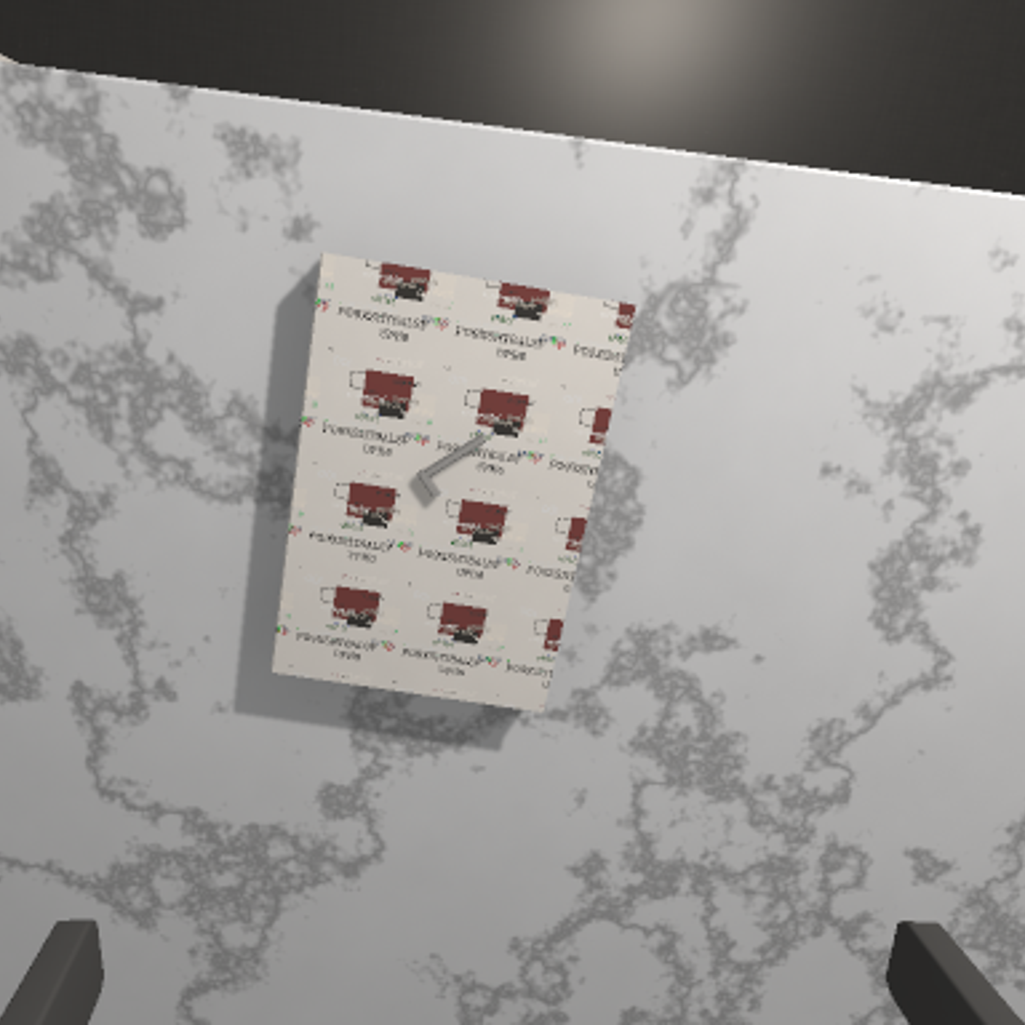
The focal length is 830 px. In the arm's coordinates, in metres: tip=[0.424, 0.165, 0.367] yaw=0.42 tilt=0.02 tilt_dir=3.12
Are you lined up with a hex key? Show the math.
Hex key: pixel (444, 463)
Going straight down, the gripper lands at: (451, 471)
Gap right in the picture ~ -0.003 m
Gap up in the picture ~ 0.005 m
Picture right, in the arm's axes = (cos(yaw), sin(yaw)) = (cos(0.42), sin(0.42)) = (0.913, 0.408)
Picture up, in the arm's axes = (-sin(yaw), cos(yaw)) = (-0.408, 0.913)
Move = gap right * picture right + gap up * picture up = -0.003 * (0.913, 0.408) + 0.005 * (-0.408, 0.913) = (-0.005, 0.003) m
New position = tip + move = (0.424, 0.165) + (-0.005, 0.003) = (0.419, 0.168) m
Distance to move = sqrt((-0.005)**2 + 0.003**2) = 0.006 m
Lined up (within 0.02 m)? 0.006 < 0.02, so yes
